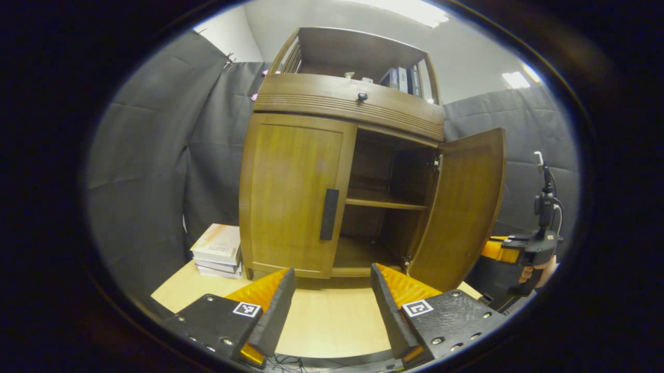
- measured depth of the shelf at pixel [384, 204]: 0.48 meters
- sensor-to-drawer knob at pixel [362, 96] distance: 0.38 meters
- the cabinet at pixel [311, 98] depth (from camera): 0.39 meters
- d(the cabinet at pixel [311, 98], the shelf at pixel [384, 204]): 0.41 meters
- the point at [261, 155] depth value: 0.40 meters
- sensor-to-point at [258, 104] distance: 0.38 meters
- camera depth of the point at [441, 147]: 0.43 meters
- nearer the camera, the point at [327, 72] or the point at [456, 182]: The point at [456, 182]
